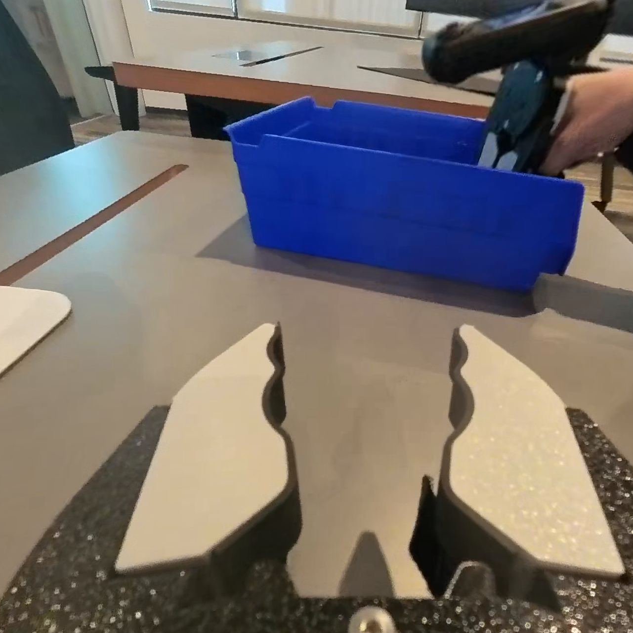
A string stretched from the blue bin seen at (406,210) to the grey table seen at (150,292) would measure 217 millimetres.
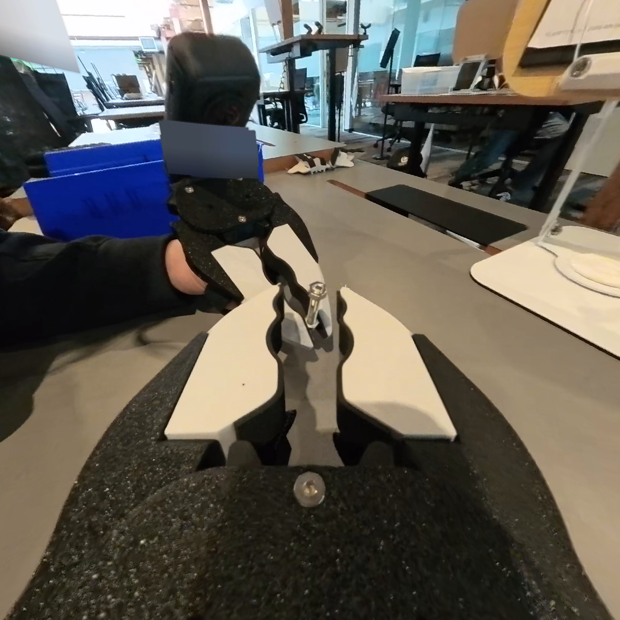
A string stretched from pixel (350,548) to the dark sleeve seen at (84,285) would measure 283 millimetres.
